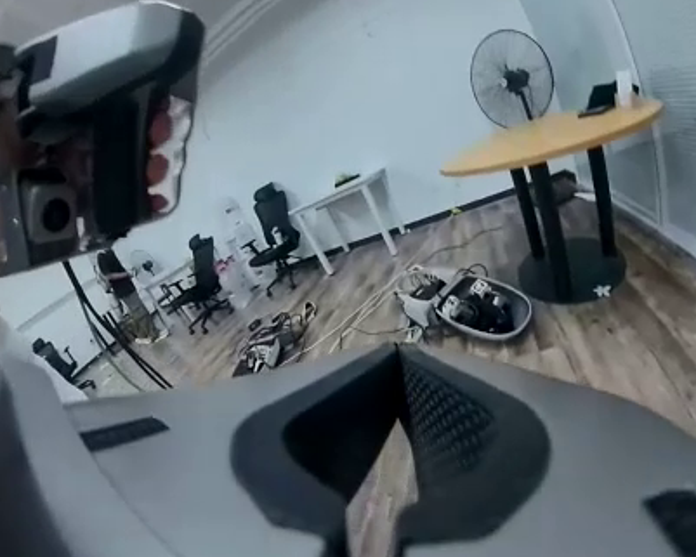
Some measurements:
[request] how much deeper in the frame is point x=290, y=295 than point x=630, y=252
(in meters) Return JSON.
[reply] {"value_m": 1.81}
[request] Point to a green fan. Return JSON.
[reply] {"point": null}
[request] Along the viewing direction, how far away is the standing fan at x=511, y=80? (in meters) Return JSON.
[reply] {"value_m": 1.32}
